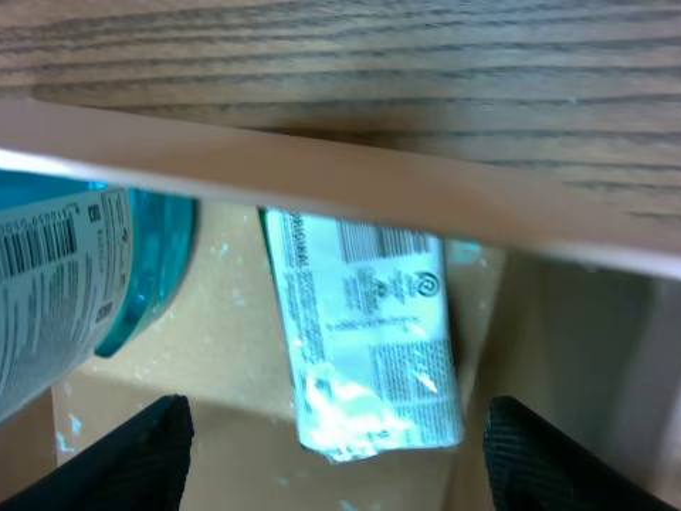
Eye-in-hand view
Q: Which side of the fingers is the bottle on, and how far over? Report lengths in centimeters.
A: 6.4 to the left
